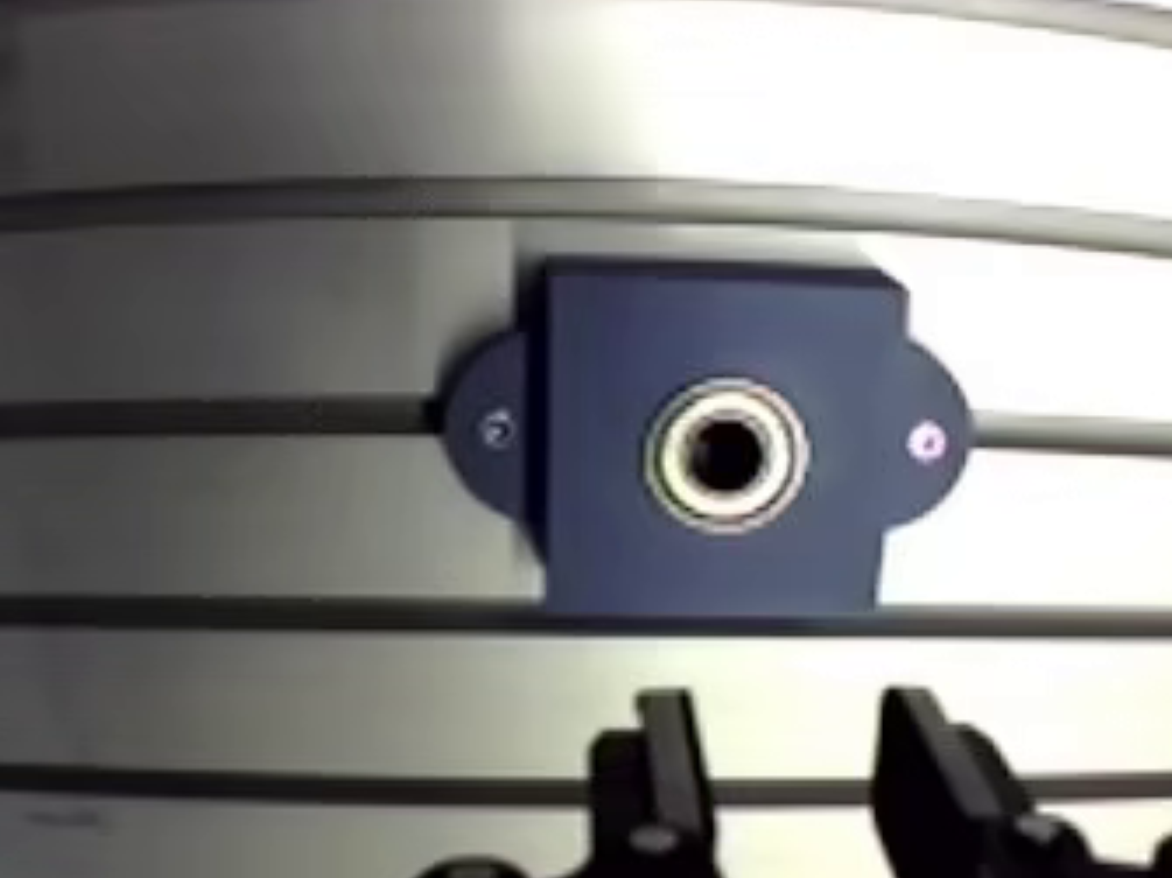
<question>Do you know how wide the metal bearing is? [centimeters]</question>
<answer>3.4 centimeters.</answer>
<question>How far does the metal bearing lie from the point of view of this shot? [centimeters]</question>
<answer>28.1 centimeters.</answer>
